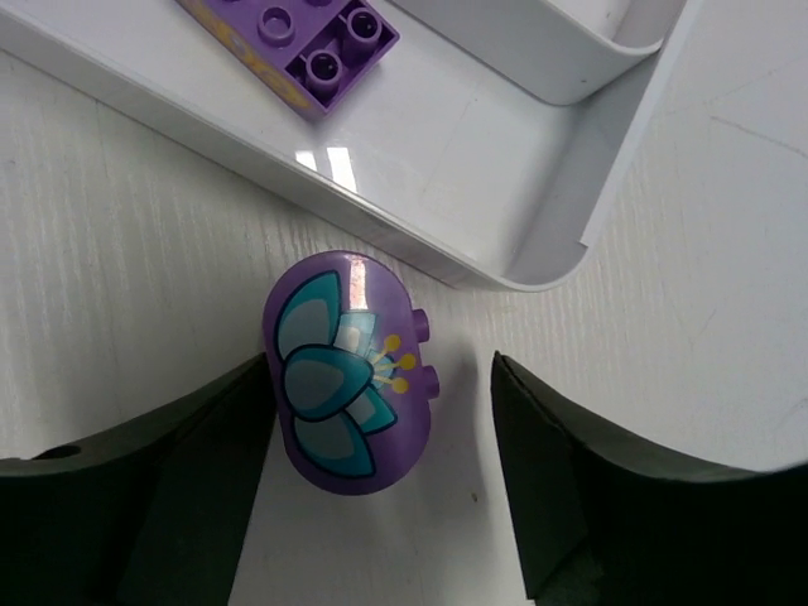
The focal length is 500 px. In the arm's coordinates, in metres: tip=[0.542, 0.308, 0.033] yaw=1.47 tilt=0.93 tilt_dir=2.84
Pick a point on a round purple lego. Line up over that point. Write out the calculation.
Round purple lego: at (344, 328)
Where the gripper would land: (383, 365)
Gap right in the picture: about -0.016 m
Gap up in the picture: about 0.011 m
Picture right, in the arm's axes = (cos(yaw), sin(yaw)) = (cos(1.47), sin(1.47)) = (0.101, 0.995)
Picture up, in the arm's axes = (-sin(yaw), cos(yaw)) = (-0.995, 0.101)
Move = gap right * picture right + gap up * picture up = -0.016 * (0.101, 0.995) + 0.011 * (-0.995, 0.101) = (-0.013, -0.015) m
New position = tip + move = (0.542, 0.308) + (-0.013, -0.015) = (0.529, 0.293) m
Length of the move = sqrt((-0.013)^2 + (-0.015)^2) = 0.01985 m
Already lined up (within 0.02 m)? 0.01985 < 0.02, so yes
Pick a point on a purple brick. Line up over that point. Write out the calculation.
Purple brick: at (309, 49)
Where the gripper would land: (383, 365)
Gap right in the picture: about -0.024 m
Gap up in the picture: about 0.086 m
Picture right, in the arm's axes = (cos(yaw), sin(yaw)) = (cos(1.47), sin(1.47)) = (0.101, 0.995)
Picture up, in the arm's axes = (-sin(yaw), cos(yaw)) = (-0.995, 0.101)
Move = gap right * picture right + gap up * picture up = -0.024 * (0.101, 0.995) + 0.086 * (-0.995, 0.101) = (-0.088, -0.015) m
New position = tip + move = (0.542, 0.308) + (-0.088, -0.015) = (0.454, 0.293) m
Length of the move = sqrt((-0.088)^2 + (-0.015)^2) = 0.089 m
Already lined up (within 0.02 m)? 0.089 >= 0.02, so no
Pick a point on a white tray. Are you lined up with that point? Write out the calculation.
White tray: at (484, 183)
Where the gripper would land: (383, 365)
Gap right in the picture: about 0.033 m
Gap up in the picture: about 0.059 m
Picture right, in the arm's axes = (cos(yaw), sin(yaw)) = (cos(1.47), sin(1.47)) = (0.101, 0.995)
Picture up, in the arm's axes = (-sin(yaw), cos(yaw)) = (-0.995, 0.101)
Move = gap right * picture right + gap up * picture up = 0.033 * (0.101, 0.995) + 0.059 * (-0.995, 0.101) = (-0.055, 0.039) m
New position = tip + move = (0.542, 0.308) + (-0.055, 0.039) = (0.487, 0.347) m
Length of the move = sqrt((-0.055)^2 + 0.039^2) = 0.067 m
Lined up (within 0.02 m)? 0.067 >= 0.02, so no
